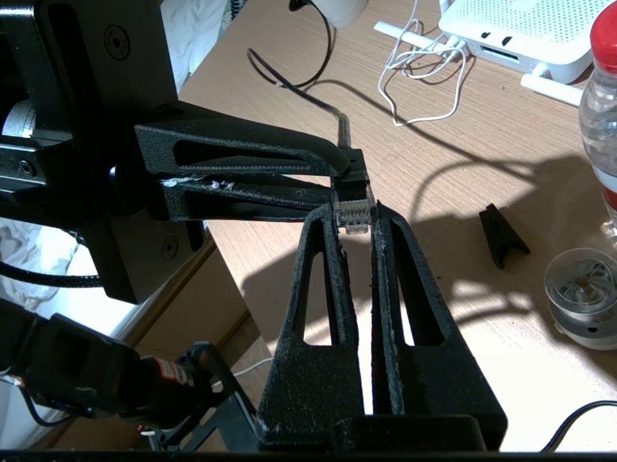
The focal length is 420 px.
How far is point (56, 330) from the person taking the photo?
432 millimetres

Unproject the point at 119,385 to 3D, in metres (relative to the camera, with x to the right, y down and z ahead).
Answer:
(-0.213, 0.175, 0.471)

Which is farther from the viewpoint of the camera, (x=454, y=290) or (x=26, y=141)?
(x=454, y=290)

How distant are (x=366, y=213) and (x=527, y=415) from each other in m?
0.290

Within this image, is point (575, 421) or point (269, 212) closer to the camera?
point (269, 212)

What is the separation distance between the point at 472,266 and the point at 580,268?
0.396ft

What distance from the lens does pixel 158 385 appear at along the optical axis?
0.517 metres

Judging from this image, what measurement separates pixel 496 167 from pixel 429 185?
73 mm

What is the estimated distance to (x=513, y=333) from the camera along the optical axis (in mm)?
341

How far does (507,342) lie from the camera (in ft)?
1.118

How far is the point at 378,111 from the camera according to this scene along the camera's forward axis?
22.15 inches

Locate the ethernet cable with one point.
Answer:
(353, 208)

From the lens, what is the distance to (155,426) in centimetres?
53.8

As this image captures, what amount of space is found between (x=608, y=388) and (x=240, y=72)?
848 millimetres

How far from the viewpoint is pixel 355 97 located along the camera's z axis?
61.0 centimetres

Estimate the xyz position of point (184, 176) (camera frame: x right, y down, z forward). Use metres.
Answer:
(-0.046, -0.020, 0.154)

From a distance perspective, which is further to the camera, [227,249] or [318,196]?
[227,249]

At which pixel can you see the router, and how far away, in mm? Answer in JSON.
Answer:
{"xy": [517, 32], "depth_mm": 419}

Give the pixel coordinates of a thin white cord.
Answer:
(420, 84)

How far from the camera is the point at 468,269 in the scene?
15.31 inches
